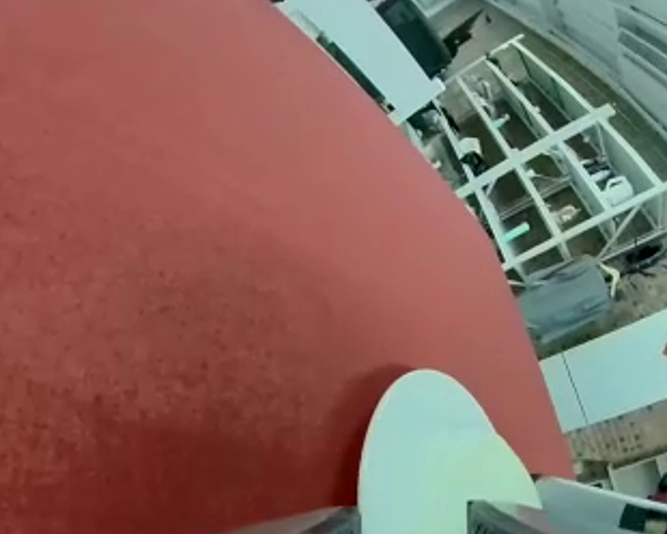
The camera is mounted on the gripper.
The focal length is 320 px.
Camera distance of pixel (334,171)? 225 mm
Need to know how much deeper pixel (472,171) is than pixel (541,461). 2713 mm
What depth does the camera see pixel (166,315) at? 93 mm
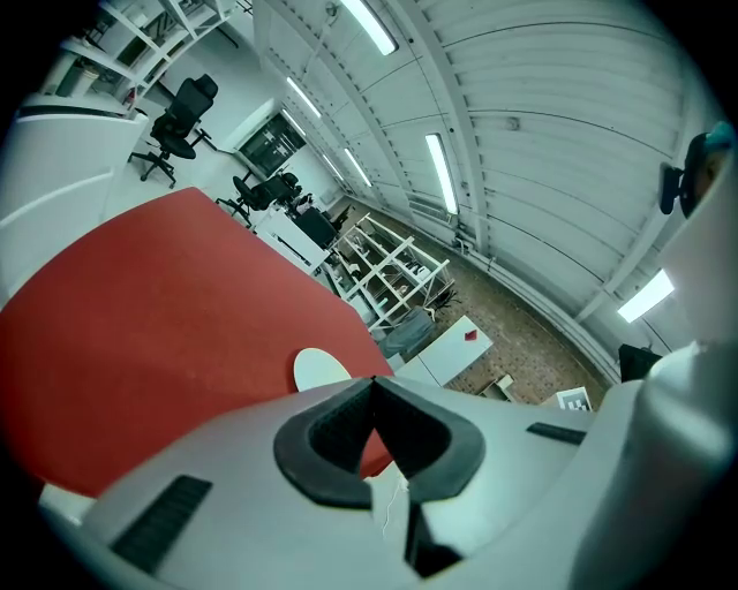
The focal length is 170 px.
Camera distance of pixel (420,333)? 2399 mm
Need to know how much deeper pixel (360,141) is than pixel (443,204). 481 mm
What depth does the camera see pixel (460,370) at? 1782 mm
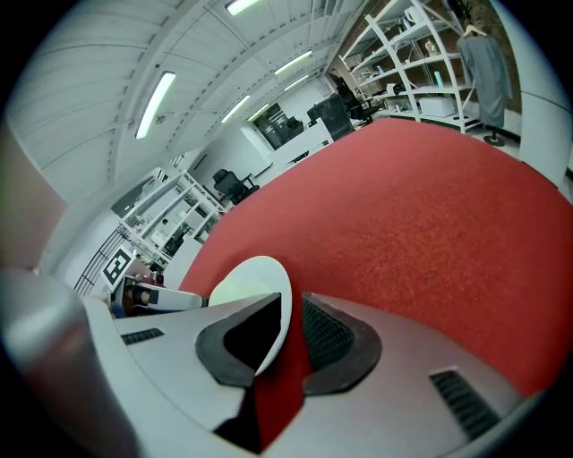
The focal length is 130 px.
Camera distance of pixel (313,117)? 1396 mm
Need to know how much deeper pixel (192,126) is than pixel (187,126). 410 mm
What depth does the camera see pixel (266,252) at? 202 mm
